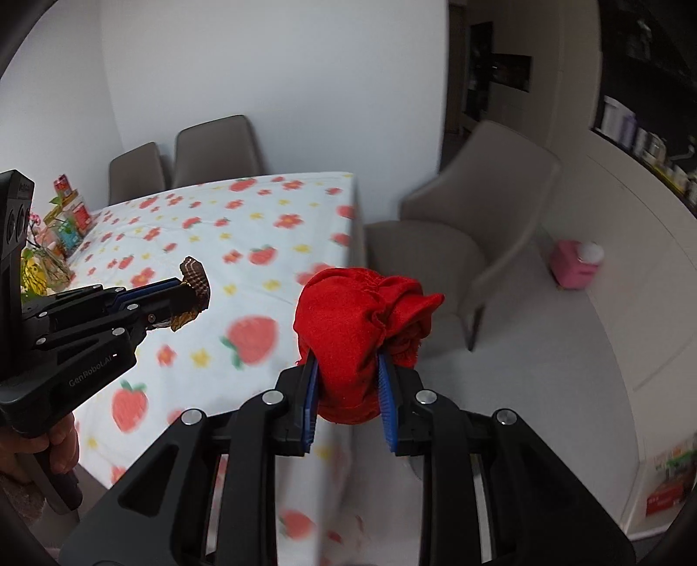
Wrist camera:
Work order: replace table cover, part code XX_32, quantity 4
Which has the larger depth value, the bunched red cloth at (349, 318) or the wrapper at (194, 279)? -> The wrapper.
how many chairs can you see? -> There are three chairs in view.
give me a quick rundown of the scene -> A gripper is holding up a bunched red cloth beside a table with a strawberry-print cover, and a second gripper on the left holds something small and brown. Grey chairs stand around the table. A pink bin-like container sits on the floor near the wall on the right.
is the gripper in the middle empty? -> No, it's holding red fabric.
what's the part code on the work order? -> XX_32
